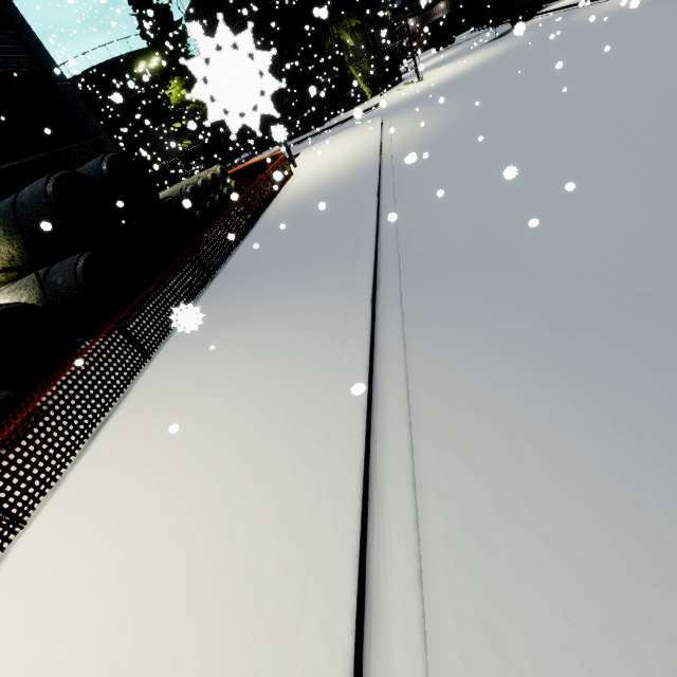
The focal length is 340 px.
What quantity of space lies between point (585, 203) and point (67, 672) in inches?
316

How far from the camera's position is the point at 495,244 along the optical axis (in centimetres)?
536

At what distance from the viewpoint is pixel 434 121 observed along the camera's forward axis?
14414 millimetres

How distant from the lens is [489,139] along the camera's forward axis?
9602mm

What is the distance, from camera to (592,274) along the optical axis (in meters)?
4.05

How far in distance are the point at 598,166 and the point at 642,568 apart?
6.55m

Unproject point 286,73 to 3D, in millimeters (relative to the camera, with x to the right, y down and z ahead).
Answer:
(-4595, -23252, 29703)

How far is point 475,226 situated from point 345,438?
15.5ft

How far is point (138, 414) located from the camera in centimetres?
514

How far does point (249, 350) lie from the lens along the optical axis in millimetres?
5293

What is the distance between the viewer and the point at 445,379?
3.71m

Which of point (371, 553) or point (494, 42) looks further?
point (494, 42)

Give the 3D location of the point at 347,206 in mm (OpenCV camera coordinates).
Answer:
(239, -3508, 9016)

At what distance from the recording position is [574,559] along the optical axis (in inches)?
86.3

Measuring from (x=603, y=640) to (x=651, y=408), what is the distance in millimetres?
1713

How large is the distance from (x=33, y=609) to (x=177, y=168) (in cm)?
4369

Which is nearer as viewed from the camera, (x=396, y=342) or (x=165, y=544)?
(x=165, y=544)

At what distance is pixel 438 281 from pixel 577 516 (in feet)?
11.5

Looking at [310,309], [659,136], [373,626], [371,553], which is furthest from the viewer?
[659,136]

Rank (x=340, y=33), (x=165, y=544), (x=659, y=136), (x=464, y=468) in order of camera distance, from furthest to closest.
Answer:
(x=340, y=33), (x=659, y=136), (x=165, y=544), (x=464, y=468)

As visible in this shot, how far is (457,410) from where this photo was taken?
336 centimetres

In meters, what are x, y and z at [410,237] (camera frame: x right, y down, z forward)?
(1.44, -2.01, 6.73)

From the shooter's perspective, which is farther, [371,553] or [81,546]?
[81,546]
